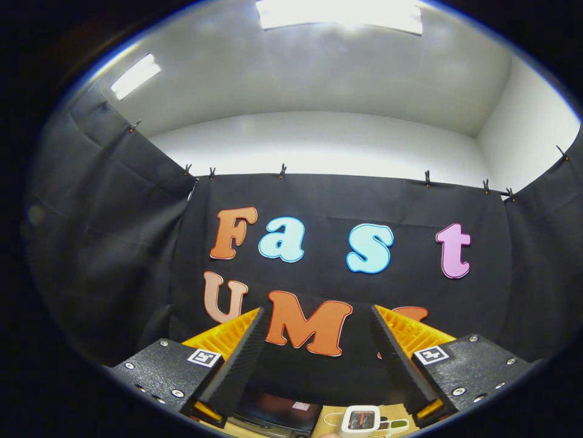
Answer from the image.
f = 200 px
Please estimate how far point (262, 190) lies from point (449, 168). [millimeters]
Around 1478 mm
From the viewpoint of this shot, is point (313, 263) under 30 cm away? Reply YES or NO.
NO
